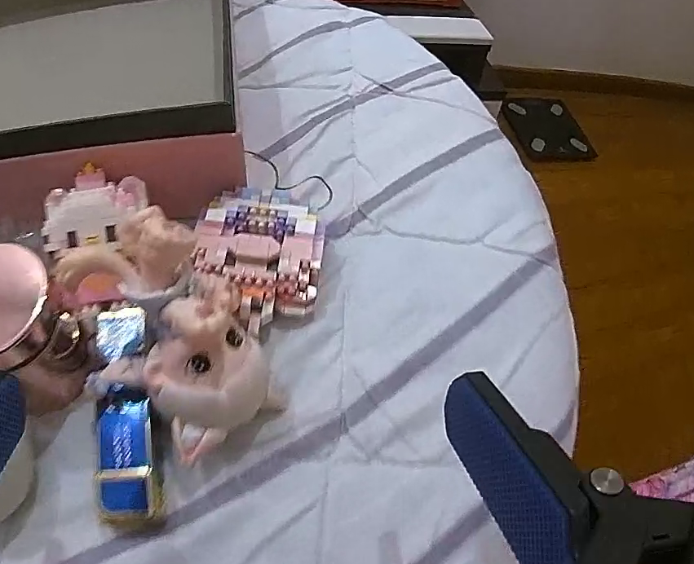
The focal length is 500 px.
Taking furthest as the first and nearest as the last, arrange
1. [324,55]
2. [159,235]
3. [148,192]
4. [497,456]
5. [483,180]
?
[324,55] > [483,180] > [148,192] > [159,235] > [497,456]

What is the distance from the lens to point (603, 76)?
4.855 feet

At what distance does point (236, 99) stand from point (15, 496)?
164 millimetres

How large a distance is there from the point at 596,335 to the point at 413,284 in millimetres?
995

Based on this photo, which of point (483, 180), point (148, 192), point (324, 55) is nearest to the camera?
point (148, 192)

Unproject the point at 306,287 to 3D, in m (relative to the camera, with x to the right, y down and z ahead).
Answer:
(-0.015, 0.002, 0.184)

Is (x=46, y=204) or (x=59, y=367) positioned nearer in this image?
(x=59, y=367)

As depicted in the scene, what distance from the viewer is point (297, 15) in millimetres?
306

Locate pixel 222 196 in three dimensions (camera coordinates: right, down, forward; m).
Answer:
(-0.050, -0.035, 0.196)

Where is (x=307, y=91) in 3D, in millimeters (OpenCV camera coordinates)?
(-19, -103, 261)

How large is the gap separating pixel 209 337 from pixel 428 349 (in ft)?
0.290

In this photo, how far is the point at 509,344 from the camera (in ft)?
0.634

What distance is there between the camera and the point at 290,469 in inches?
6.31

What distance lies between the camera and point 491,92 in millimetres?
993

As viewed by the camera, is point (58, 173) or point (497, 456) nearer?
point (497, 456)

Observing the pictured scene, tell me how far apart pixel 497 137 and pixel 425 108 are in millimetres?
43

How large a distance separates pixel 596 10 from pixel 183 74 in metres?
1.511

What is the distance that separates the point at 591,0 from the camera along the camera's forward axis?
1.225 m

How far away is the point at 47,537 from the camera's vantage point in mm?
133

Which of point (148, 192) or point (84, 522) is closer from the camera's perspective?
point (84, 522)

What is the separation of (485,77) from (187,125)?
97.5 centimetres

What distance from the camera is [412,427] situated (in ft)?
0.566

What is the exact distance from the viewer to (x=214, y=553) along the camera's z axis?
0.464 ft
